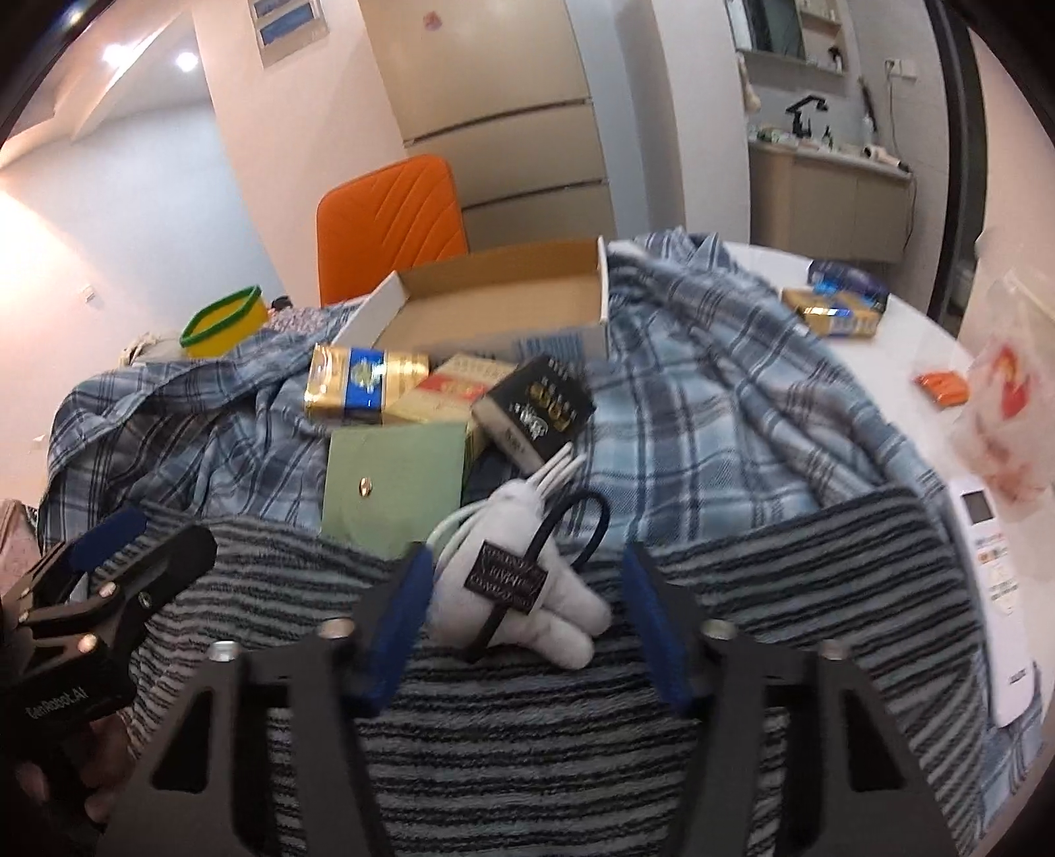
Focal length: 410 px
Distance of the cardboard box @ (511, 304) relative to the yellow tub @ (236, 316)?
37.0 cm
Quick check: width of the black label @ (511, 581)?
1.9 cm
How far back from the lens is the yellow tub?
41.2 cm
